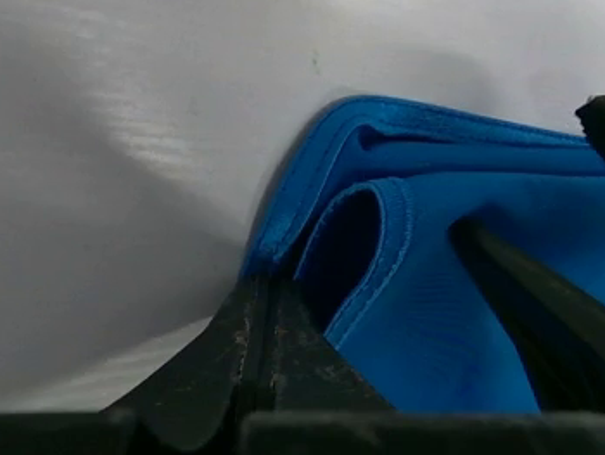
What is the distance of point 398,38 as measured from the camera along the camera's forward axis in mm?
142

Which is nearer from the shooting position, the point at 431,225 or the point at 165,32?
the point at 165,32

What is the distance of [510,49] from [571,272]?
8.8 cm

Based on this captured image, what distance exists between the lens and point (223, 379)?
0.293 ft

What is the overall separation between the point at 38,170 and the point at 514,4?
0.370ft

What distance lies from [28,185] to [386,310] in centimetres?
9.2

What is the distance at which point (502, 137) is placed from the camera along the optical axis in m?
0.171

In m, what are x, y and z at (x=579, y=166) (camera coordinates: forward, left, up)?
(0.194, -0.080, 0.017)

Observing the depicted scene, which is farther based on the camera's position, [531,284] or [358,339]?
[358,339]

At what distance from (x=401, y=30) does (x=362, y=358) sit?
0.266ft

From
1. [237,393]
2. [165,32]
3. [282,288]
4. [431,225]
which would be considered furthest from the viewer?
[431,225]

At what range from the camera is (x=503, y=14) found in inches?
6.18

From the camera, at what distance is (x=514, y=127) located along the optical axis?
0.173 metres

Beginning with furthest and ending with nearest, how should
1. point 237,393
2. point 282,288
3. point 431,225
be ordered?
1. point 431,225
2. point 282,288
3. point 237,393

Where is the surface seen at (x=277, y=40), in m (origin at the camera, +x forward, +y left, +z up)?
(0.125, 0.005, 0.035)

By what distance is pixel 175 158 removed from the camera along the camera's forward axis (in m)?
0.124

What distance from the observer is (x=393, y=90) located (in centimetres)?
14.7

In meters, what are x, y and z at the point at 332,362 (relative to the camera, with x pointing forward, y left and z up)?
(0.096, -0.004, -0.019)

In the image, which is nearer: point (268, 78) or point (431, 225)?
point (268, 78)

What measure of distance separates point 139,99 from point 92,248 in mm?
29

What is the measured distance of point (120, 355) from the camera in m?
0.137

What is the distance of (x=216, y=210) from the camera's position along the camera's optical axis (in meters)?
0.135

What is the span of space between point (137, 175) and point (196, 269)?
26mm
